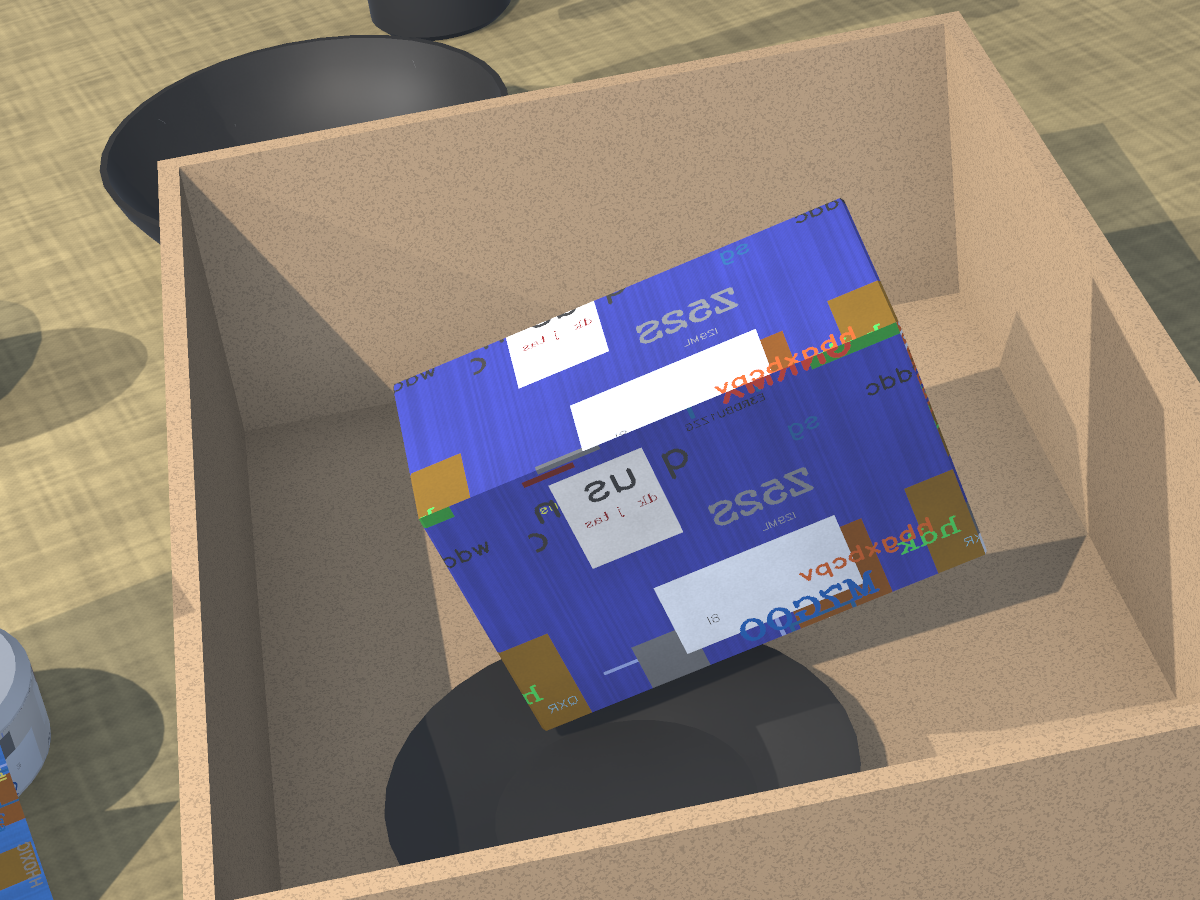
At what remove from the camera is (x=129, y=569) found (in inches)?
37.54

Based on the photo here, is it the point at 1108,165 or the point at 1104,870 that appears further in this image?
the point at 1108,165

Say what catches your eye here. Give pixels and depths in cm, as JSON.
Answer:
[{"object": "box", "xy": [686, 467], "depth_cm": 76.8}]

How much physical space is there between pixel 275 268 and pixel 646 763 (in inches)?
10.40

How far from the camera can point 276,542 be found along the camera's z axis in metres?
0.951

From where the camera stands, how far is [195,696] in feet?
2.287

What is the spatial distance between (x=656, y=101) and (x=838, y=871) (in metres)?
0.393

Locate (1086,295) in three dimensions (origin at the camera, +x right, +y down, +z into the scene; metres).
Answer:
(0.155, -0.049, 0.834)

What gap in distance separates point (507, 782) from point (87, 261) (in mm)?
421

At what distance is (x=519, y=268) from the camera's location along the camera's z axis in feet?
3.256

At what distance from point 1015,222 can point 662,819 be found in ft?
1.144

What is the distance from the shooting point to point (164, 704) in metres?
0.887

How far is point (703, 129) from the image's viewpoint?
97.2 centimetres

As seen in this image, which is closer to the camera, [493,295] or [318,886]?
[318,886]

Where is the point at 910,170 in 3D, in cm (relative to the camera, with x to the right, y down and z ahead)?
(11.8, -10.6, 99.5)

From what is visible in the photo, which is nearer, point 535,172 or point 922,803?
point 922,803

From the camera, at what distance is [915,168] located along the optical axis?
0.995 meters

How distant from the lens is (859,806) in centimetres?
63.6
